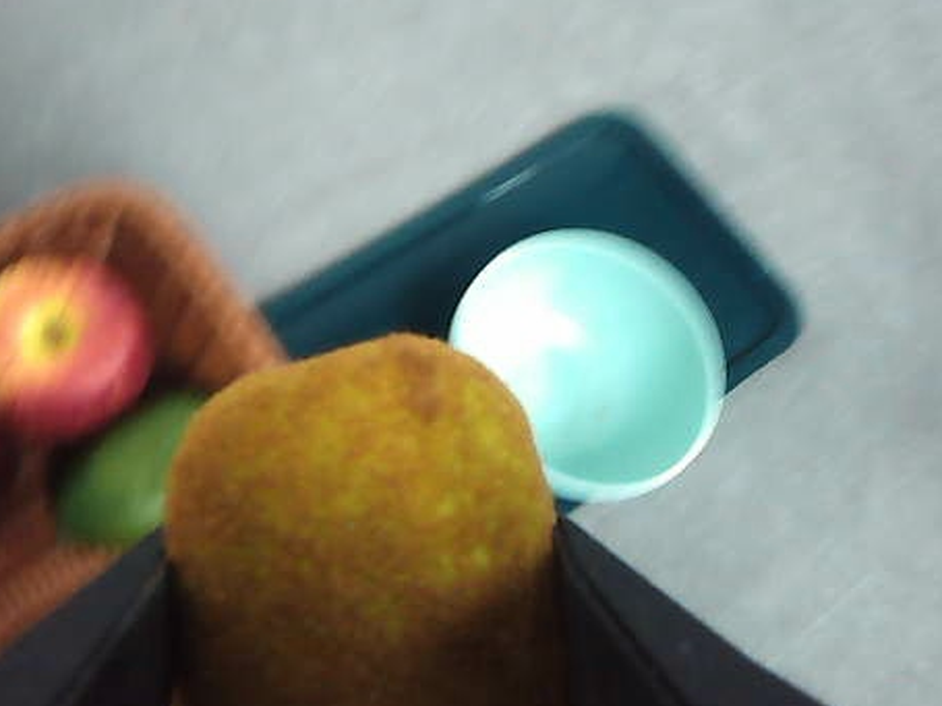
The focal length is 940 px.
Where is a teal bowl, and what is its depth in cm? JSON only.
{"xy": [589, 359], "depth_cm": 46.3}
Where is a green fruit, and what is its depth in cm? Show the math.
Pixel: (119, 475)
Edge pixels: (97, 543), (147, 403)
Size in the image = √((147 − 97)² + (543 − 403)²) = 149 px
Actual size ≈ 5.7 cm
Depth = focal length × actual size / size in the image = 940 × 5.7 / 149 = 36.0 cm
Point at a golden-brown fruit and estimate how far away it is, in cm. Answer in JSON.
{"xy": [367, 574], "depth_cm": 9.9}
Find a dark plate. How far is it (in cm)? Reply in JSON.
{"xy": [375, 290], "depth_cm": 46.9}
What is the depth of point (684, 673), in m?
0.084
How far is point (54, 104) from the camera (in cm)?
48.2
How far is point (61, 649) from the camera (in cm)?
9.0
